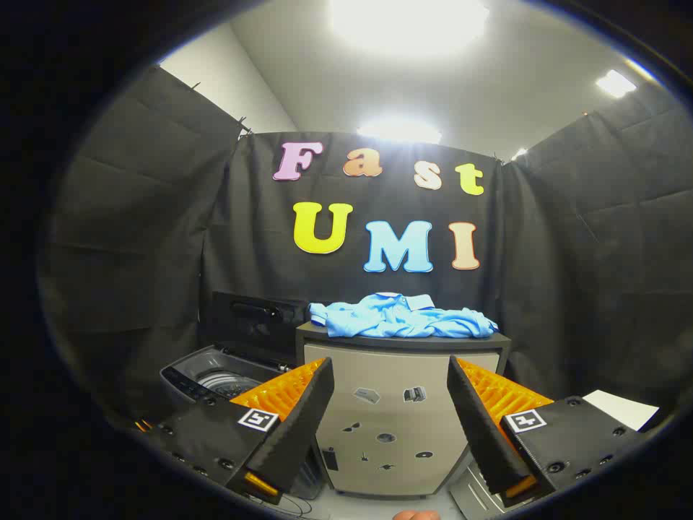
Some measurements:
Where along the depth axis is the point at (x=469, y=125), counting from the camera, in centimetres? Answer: Roughly 188 cm
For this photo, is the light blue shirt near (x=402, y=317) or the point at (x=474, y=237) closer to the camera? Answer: The light blue shirt near (x=402, y=317)
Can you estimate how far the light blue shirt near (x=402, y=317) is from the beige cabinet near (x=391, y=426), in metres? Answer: Roughly 0.29 m
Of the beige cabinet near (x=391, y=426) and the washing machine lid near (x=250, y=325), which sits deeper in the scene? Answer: The washing machine lid
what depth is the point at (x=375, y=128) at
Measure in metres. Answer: Roughly 2.26 m
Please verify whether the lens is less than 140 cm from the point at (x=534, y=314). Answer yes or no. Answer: Yes
